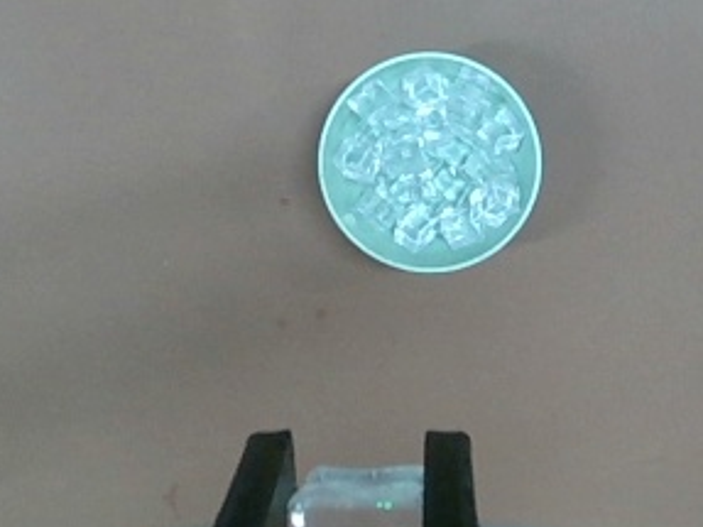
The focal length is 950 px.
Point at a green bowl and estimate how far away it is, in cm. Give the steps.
Pixel: (339, 160)
Edges: (351, 241), (509, 83)
Span in pixels = sqrt((509 - 351)**2 + (241 - 83)**2) = 223 px
True span ~ 13.8 cm
Distance = focal length * true span / span in pixels = 950 * 13.8 / 223 = 58.8 cm
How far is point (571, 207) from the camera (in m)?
0.625
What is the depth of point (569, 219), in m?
0.626
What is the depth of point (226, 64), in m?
0.620
